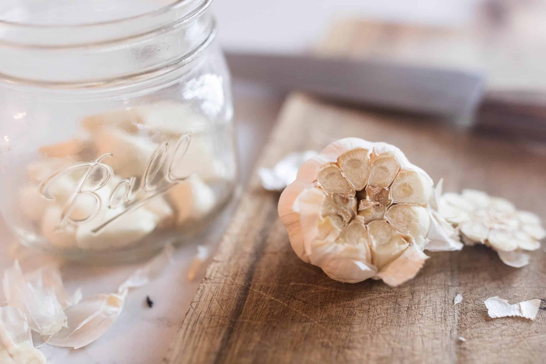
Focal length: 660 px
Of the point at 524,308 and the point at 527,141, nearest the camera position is the point at 524,308.
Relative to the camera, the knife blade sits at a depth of 0.325 meters.
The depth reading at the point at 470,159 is 0.291 meters.
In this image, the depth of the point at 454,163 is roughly 0.287 meters.
